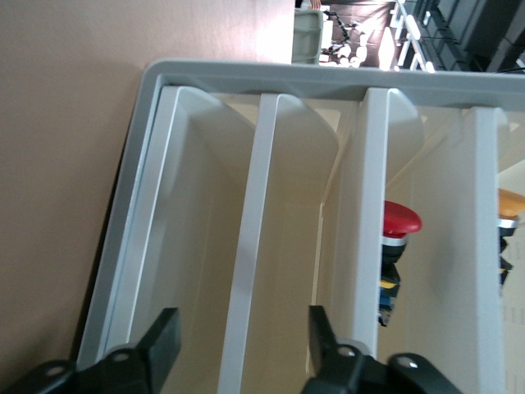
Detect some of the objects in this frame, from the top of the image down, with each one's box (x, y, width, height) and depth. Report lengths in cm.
- gray plastic divided bin: [79, 60, 446, 334]; 19.3 cm
- red push button: [383, 201, 39, 37]; 19.3 cm

